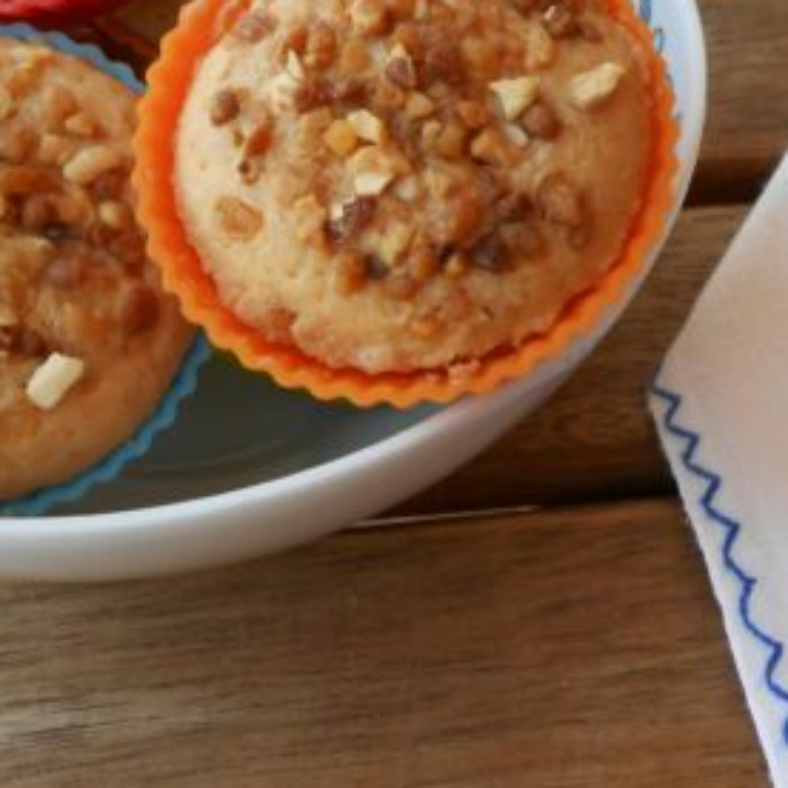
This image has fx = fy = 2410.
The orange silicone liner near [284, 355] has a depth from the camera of 0.30 m.
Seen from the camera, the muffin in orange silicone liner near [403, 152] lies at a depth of 0.31 m.
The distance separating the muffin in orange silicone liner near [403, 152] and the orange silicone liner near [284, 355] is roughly 0.03 m.
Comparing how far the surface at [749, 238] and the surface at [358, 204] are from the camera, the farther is the surface at [749, 238].
